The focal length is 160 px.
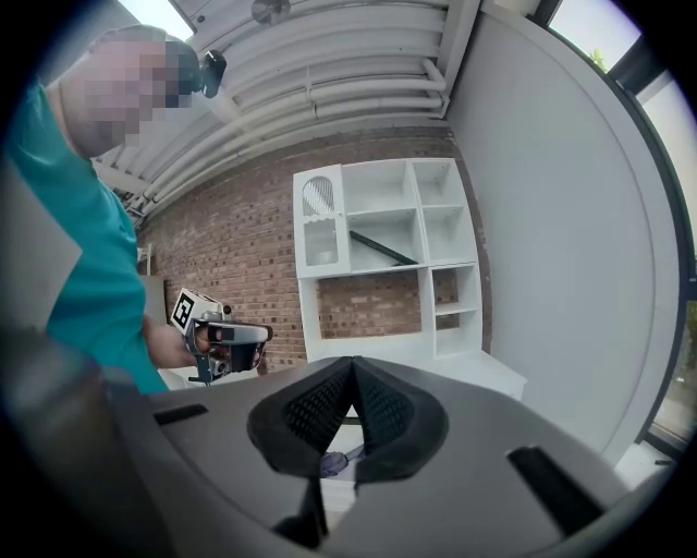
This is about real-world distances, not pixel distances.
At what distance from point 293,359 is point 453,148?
223.1 cm

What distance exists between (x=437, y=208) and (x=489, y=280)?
0.73 metres

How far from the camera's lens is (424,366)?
73.5 cm

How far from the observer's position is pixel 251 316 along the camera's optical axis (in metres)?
1.24

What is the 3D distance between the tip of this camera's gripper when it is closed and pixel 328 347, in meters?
1.07

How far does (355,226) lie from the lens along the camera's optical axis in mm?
1031

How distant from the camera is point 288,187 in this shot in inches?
48.86

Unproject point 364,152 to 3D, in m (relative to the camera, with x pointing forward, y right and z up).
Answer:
(1.174, 0.092, 1.034)

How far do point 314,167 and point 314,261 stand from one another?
36.14 inches

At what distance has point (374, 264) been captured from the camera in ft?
3.48

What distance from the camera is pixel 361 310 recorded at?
1148mm

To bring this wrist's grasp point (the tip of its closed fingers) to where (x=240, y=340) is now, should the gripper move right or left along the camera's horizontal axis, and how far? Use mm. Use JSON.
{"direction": "left", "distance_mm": 157}

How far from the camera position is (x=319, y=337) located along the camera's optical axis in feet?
3.48

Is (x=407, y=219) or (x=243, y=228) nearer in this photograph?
(x=407, y=219)

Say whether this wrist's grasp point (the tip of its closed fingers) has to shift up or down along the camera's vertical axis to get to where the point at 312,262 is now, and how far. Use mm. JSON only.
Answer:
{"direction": "up", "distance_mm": 131}

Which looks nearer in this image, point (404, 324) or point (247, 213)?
point (404, 324)

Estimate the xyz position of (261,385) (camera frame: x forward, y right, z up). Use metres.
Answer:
(0.066, -0.045, -0.053)

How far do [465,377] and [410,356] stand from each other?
0.33 metres

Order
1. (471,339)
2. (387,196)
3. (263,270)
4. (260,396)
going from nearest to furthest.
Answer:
1. (260,396)
2. (471,339)
3. (387,196)
4. (263,270)

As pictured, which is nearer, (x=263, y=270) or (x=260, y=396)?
(x=260, y=396)

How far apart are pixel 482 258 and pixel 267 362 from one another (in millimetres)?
1923

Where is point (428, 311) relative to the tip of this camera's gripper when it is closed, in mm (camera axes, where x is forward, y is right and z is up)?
(759, 429, -140)

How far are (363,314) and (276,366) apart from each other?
2.847 ft

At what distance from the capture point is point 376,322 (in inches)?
44.65

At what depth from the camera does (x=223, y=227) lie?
1310 mm

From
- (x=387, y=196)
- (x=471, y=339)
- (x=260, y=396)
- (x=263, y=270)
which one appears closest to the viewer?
(x=260, y=396)

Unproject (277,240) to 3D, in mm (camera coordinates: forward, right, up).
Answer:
(1235, -609, 292)
